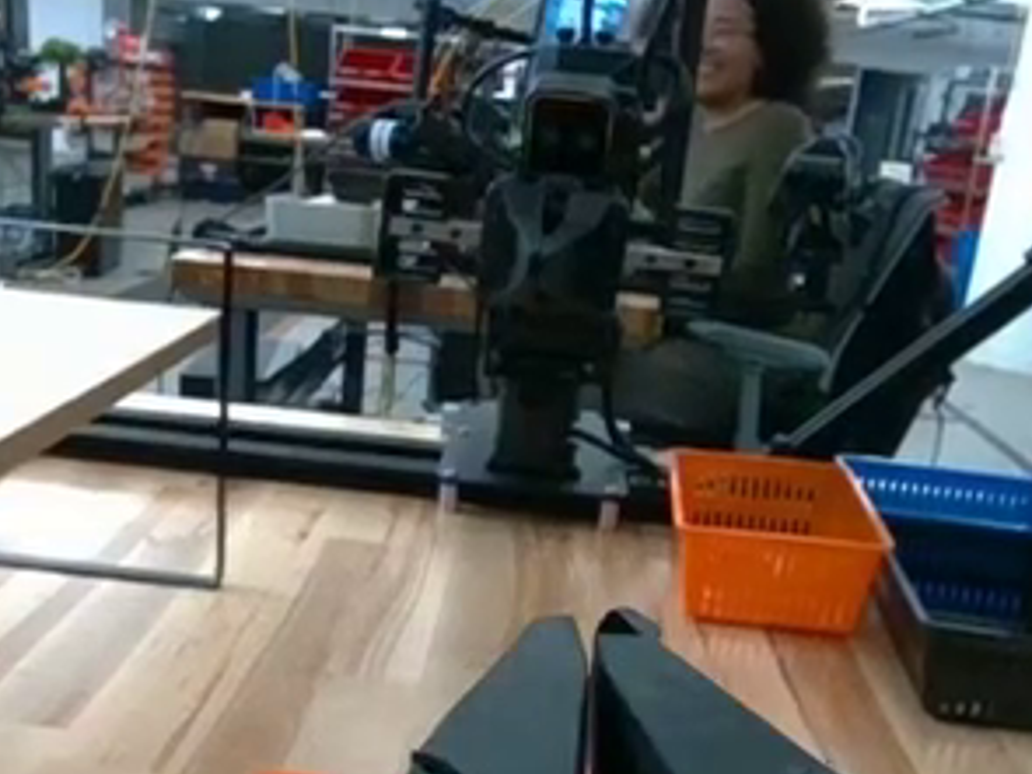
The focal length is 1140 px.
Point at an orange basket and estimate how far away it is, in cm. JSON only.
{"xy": [781, 562], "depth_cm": 61.1}
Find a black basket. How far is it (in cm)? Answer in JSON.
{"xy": [1030, 649], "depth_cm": 51.9}
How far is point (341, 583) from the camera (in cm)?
63.1
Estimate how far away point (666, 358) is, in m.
0.742
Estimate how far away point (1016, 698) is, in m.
0.529
